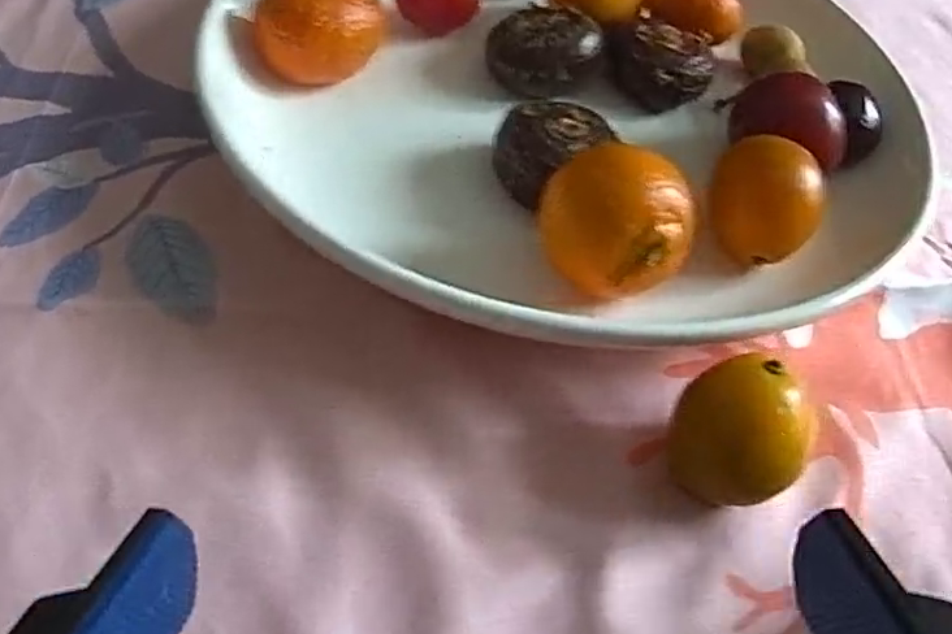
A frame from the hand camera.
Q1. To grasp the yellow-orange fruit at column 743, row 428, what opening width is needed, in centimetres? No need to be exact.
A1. 4 cm

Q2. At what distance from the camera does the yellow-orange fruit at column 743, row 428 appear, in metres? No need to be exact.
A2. 0.18 m

